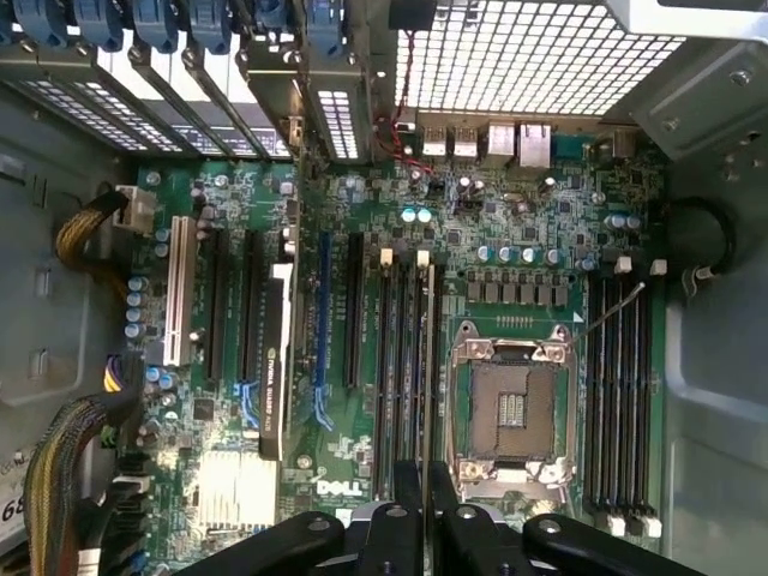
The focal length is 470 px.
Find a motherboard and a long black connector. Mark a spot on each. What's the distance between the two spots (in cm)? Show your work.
Motherboard: at (337, 323), depth ≈ 28.1 cm
Long black connector: at (355, 251), depth ≈ 27.8 cm
Offset across the image ≈ 4.4 cm
Depth offset = 28.1 - 27.8 = 0.3 cm
Distance = √(offset across the image² + depth offset²) = √(4.4² + 0.3²) = 4.4 cm
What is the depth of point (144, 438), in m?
0.27
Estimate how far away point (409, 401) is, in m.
0.28
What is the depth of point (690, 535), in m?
0.25
